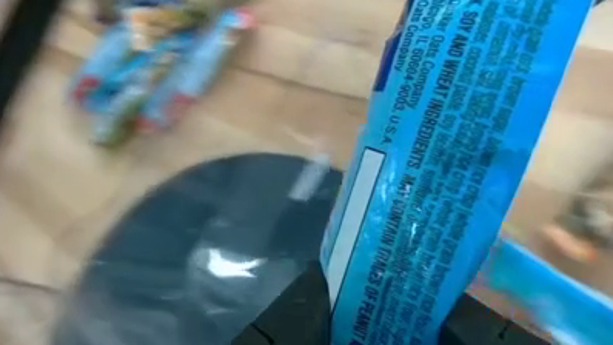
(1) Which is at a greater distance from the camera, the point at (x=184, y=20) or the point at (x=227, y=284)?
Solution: the point at (x=184, y=20)
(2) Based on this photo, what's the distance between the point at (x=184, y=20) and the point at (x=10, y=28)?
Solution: They're about 29.1 centimetres apart.
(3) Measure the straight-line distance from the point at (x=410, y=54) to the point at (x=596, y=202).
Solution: Roughly 20.8 centimetres.
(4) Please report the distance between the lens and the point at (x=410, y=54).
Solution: Around 8.2 centimetres.
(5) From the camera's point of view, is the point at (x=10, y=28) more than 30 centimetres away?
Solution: Yes.
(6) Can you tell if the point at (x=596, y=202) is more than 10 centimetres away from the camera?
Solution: Yes.
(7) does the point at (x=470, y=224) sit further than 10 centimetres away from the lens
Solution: No.
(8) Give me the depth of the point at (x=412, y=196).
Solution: Maybe 7.8 centimetres.
